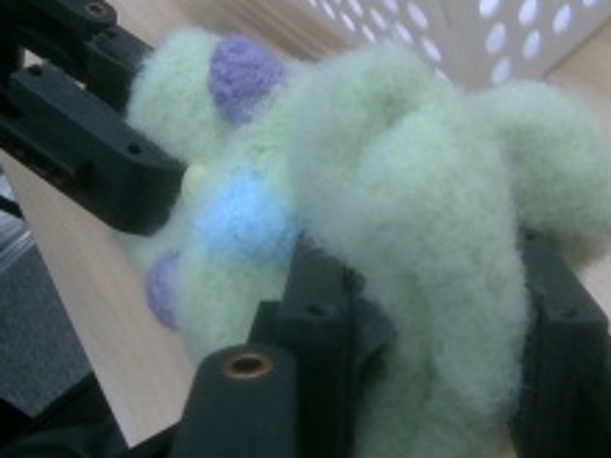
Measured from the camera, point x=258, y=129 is twelve centimetres away.
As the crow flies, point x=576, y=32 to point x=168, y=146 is sixteen centimetres.
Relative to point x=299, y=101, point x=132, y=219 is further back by five centimetres.
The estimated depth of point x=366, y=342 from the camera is eight centimetres.
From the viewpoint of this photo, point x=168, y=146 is thirteen centimetres away.
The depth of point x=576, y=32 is twenty-one centimetres.
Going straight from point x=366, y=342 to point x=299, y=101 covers four centimetres.
